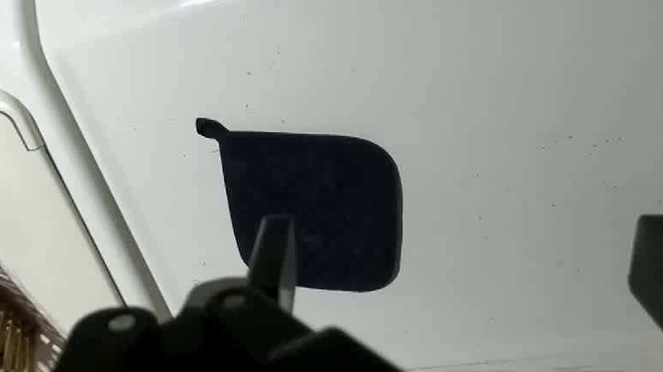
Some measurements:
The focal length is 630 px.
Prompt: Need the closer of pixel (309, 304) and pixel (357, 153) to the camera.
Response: Pixel (357, 153)

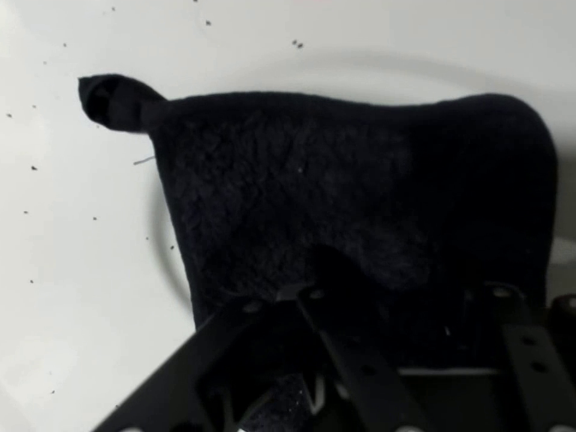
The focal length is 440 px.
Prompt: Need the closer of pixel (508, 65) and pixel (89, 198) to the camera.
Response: Pixel (508, 65)

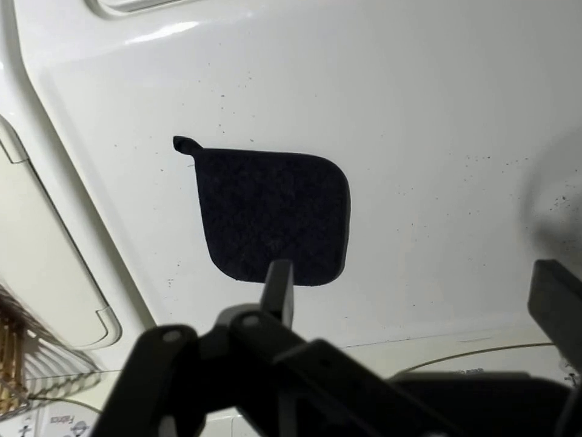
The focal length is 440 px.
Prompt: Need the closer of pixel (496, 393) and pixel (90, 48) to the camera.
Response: Pixel (496, 393)

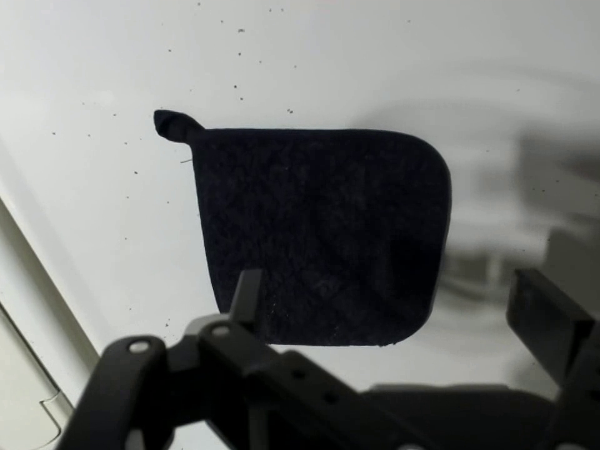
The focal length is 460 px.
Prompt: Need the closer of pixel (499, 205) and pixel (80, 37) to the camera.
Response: Pixel (80, 37)

